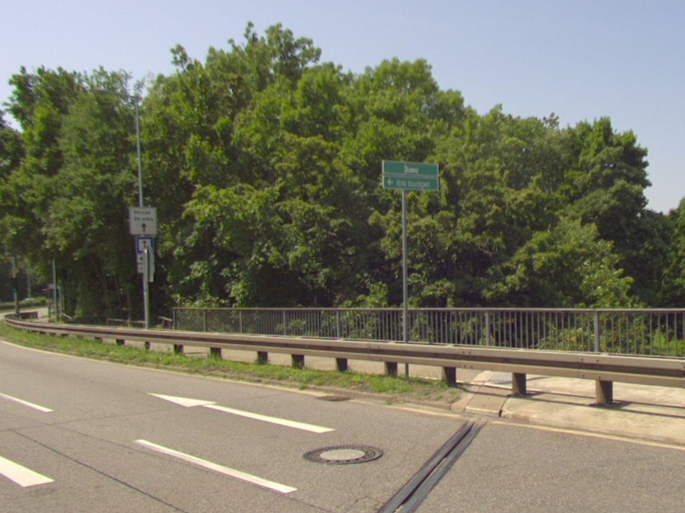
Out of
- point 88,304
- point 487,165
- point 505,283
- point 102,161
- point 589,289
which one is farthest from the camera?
point 88,304

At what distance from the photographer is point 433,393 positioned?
9.81 m

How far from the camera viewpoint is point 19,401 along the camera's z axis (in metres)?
11.6

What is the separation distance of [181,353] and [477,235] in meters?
8.29

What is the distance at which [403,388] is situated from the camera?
10.4 m

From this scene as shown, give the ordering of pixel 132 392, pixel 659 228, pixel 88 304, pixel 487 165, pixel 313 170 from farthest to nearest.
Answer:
pixel 659 228 > pixel 88 304 > pixel 313 170 > pixel 487 165 > pixel 132 392

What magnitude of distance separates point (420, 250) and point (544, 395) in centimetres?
1038

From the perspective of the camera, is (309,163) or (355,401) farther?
(309,163)

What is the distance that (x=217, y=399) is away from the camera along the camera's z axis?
36.1 ft

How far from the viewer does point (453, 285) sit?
58.4 ft

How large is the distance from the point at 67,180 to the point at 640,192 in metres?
37.1

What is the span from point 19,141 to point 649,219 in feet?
133

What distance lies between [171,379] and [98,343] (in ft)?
28.1

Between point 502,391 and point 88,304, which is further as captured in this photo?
point 88,304

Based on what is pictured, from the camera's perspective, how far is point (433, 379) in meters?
10.7

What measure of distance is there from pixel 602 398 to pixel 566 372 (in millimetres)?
547

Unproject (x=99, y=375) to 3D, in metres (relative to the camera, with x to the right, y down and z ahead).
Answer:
(-5.18, 2.52, 15.59)

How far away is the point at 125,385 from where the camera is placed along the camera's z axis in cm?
1379

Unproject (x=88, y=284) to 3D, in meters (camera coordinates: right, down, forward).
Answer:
(-13.70, 1.54, 39.70)

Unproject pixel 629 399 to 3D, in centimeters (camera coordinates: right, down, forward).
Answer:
(366, 177, 844)

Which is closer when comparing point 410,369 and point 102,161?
point 410,369

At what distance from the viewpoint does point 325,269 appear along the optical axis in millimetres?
22657

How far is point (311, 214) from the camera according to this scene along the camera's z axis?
20.4 meters
